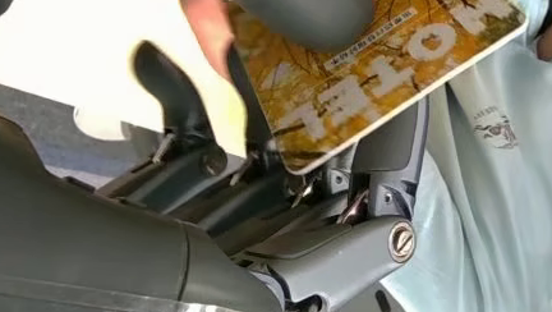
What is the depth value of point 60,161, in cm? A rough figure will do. Approximately 190 cm
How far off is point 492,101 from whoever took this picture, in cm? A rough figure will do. Approximately 59 cm
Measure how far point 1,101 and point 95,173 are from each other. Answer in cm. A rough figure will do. Approximately 52 cm
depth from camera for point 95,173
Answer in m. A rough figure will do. Approximately 2.03 m
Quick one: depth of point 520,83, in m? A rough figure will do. Approximately 0.61 m
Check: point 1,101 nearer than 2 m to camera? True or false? True
